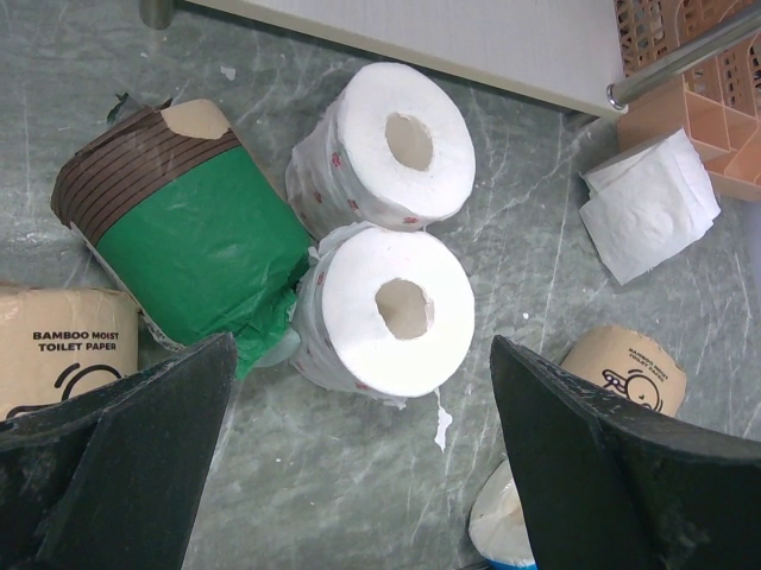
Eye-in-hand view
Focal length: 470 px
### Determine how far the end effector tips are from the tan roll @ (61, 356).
approx. 16.8 centimeters

